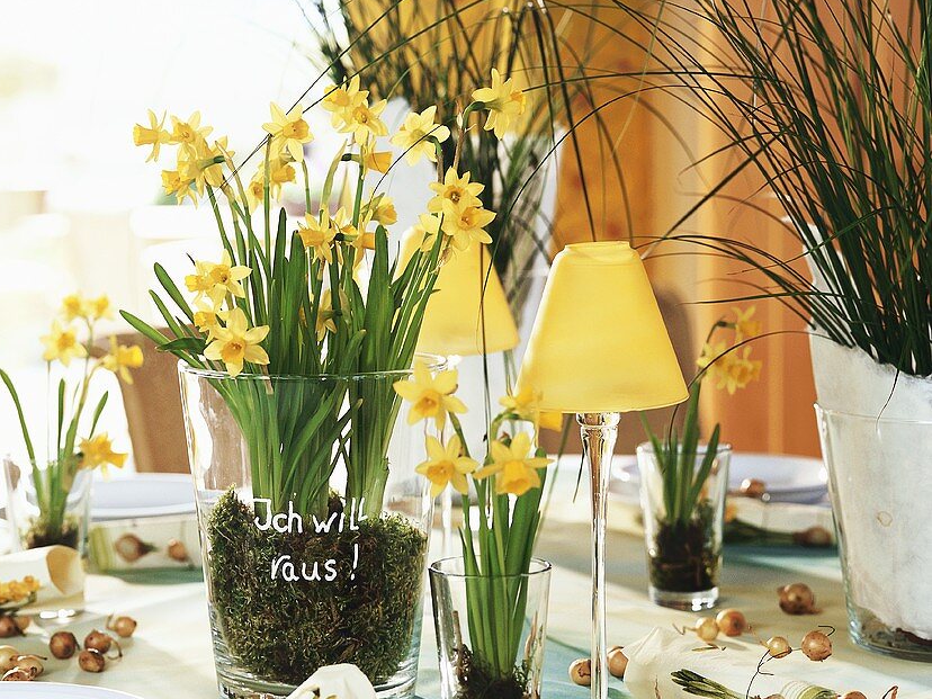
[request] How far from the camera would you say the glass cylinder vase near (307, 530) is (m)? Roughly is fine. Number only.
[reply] 1.5
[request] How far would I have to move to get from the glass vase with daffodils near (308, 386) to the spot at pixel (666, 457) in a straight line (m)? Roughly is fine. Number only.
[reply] 0.5
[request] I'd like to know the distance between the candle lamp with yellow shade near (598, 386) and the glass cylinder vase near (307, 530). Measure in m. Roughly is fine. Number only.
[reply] 0.2
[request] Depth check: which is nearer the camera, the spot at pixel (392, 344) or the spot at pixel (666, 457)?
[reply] spot at pixel (392, 344)
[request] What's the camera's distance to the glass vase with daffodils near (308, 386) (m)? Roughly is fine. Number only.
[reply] 1.5
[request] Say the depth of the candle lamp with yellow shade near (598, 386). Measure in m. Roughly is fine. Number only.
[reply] 1.4
